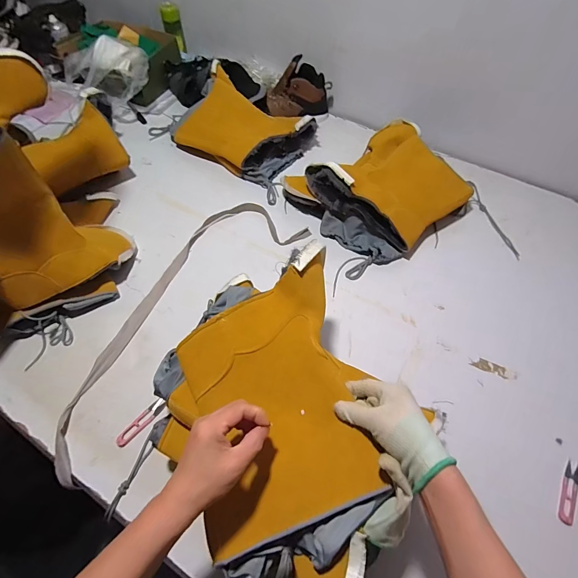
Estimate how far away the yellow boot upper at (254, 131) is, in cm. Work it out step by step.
Endpoints: (197, 103), (298, 159)
True size ~ 33.9 cm
Apparent size = sqrt((298 - 197)**2 + (159 - 103)**2) = 115 px
Focal length ~ 340 px
Distance from the camera = focal length * true size / apparent size = 340 * 33.9 / 115 = 100.2 cm
